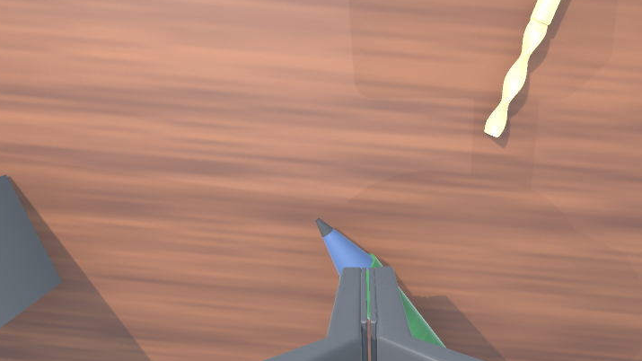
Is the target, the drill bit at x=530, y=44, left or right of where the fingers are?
right
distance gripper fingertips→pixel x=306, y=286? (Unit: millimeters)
38
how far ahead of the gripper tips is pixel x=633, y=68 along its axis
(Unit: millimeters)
27
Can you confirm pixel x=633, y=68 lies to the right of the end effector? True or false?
true
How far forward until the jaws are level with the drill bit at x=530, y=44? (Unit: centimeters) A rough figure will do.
2
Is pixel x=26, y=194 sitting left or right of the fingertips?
left
